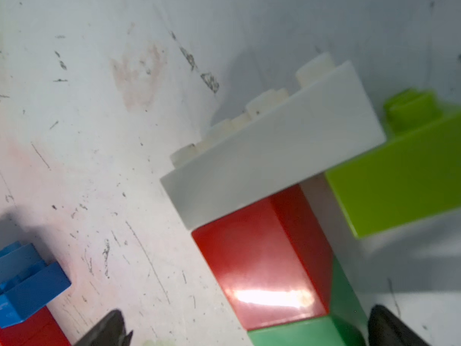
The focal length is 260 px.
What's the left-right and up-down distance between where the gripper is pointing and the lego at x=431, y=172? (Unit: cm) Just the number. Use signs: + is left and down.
[-4.1, -6.3]
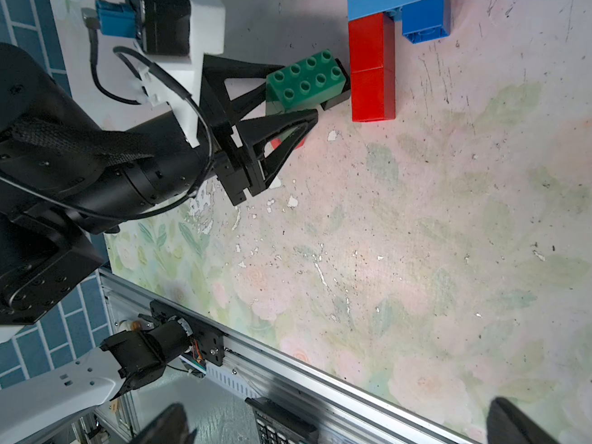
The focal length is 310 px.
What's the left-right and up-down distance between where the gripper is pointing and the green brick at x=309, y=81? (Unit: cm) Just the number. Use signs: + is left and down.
[2.1, -8.3]
